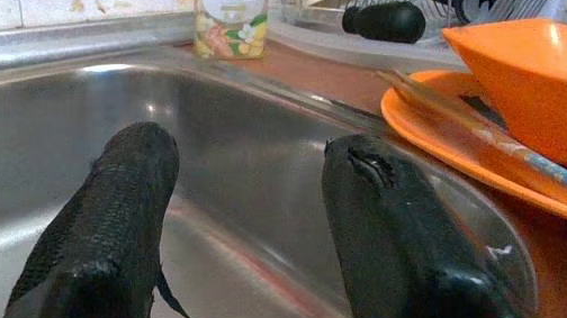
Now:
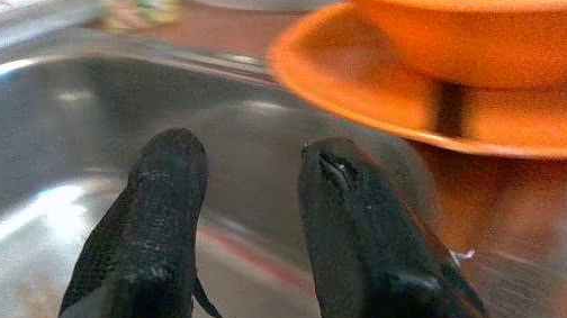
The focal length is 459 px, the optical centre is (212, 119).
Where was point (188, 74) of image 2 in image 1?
[273, 106]
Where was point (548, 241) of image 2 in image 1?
out of view
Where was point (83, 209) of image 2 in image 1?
hidden
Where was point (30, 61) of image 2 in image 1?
[121, 66]
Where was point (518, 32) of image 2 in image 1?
out of view
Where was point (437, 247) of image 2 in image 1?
on the gripper
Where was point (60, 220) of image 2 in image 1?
hidden
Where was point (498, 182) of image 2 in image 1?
out of view
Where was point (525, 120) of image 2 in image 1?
out of view
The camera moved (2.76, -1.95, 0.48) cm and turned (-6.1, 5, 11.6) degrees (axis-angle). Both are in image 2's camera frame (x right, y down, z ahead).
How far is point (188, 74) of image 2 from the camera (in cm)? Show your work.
Match in image 1: (273, 106)
Lens distortion: small
With the camera's turn undone = (273, 106) rotated by (6.1, -5, -11.6) degrees = (224, 49)
Parallax in x = 224 - 188 = 36 px
Pixels from centre = 224 - 212 = 12 px
Depth = (focal length * move right - pixels from centre * move ahead) / parallax = (459 * 2.76 - 12 * 0.48) / 36 = (1266.84 - 5.76) / 36 = 1261.08 / 36 = 35.0 cm
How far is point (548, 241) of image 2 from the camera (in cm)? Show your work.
Match in image 1: out of view, so can't triangulate
Depth ≈ 14.8 cm
